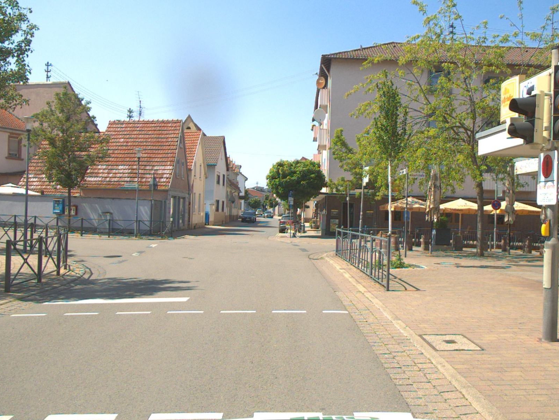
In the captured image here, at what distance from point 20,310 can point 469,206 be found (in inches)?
1127

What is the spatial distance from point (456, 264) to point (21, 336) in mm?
11804

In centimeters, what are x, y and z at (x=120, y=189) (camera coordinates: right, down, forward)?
(-1073, -129, 3864)

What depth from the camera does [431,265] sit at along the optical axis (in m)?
14.9

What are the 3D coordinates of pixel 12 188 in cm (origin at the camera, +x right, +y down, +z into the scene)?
(-1745, -135, 3775)

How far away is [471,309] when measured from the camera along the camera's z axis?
8299mm

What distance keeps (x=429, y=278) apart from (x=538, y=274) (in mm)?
2955

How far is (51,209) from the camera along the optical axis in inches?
1390

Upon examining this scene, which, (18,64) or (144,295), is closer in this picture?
(144,295)

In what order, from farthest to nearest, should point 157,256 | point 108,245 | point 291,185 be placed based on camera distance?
point 291,185 → point 108,245 → point 157,256

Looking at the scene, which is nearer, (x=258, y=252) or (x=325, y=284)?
(x=325, y=284)

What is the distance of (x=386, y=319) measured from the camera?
7726mm

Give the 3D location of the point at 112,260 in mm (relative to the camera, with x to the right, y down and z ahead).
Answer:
(-5517, 1600, 18929)

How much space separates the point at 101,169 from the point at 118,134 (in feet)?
10.0

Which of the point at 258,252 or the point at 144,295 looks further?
the point at 258,252

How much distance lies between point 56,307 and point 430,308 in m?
5.91

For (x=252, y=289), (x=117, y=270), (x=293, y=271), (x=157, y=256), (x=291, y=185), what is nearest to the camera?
(x=252, y=289)

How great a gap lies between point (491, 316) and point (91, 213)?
3034cm

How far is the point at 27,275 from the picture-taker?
13.5m

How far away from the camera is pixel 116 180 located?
39.0 metres

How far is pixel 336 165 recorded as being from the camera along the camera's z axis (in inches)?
1588

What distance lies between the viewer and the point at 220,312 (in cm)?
837

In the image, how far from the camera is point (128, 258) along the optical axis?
19.6 metres
